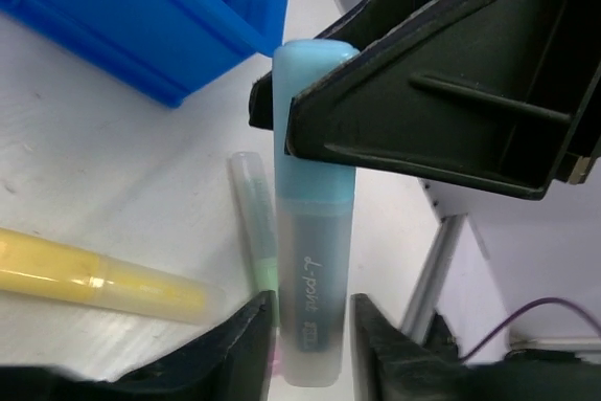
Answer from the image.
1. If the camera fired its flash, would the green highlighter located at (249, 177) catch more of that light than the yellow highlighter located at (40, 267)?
no
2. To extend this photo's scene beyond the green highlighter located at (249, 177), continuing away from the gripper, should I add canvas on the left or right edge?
left
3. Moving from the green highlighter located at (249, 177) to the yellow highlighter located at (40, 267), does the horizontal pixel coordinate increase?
no
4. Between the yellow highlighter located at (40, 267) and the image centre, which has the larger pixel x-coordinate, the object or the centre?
the centre
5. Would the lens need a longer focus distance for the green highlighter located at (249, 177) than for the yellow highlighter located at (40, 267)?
yes
